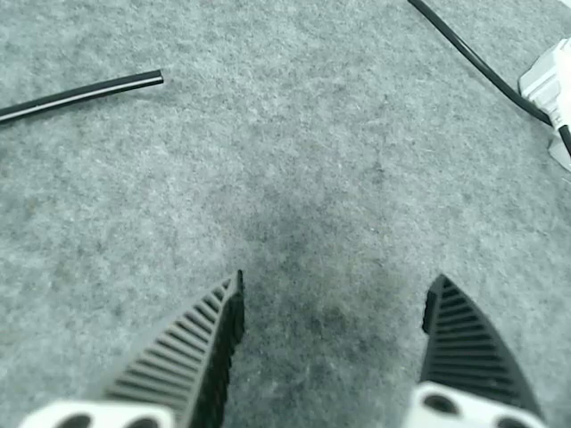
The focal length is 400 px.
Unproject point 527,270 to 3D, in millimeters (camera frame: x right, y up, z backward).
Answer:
(130, -30, -216)

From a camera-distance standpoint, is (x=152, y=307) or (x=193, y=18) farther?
(x=193, y=18)

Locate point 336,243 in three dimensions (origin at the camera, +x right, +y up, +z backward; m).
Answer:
(0.023, -0.013, -0.176)

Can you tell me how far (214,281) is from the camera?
15.1 cm

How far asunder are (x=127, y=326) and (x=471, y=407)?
107mm

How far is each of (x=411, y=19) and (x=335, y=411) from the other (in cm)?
23.3

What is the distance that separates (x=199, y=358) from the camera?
0.087 metres

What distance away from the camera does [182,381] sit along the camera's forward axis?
8.0cm

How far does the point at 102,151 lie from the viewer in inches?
5.99

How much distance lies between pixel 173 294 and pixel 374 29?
19.2 cm

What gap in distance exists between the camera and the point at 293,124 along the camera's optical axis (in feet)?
0.626

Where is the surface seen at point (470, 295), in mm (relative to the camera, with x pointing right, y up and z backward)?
(90, -39, -195)

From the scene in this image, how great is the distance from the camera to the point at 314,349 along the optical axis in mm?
157

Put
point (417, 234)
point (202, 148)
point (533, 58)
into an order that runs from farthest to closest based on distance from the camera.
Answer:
point (533, 58) > point (417, 234) > point (202, 148)

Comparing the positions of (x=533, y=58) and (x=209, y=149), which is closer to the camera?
(x=209, y=149)

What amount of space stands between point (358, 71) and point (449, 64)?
0.243 ft

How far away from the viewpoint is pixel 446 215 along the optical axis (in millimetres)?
208

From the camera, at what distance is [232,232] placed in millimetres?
160

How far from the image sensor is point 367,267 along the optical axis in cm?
17.8

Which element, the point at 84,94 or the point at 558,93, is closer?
the point at 84,94

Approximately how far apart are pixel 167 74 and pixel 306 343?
127mm

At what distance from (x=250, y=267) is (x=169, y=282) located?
0.031 metres

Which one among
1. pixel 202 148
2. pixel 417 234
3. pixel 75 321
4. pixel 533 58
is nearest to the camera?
pixel 75 321
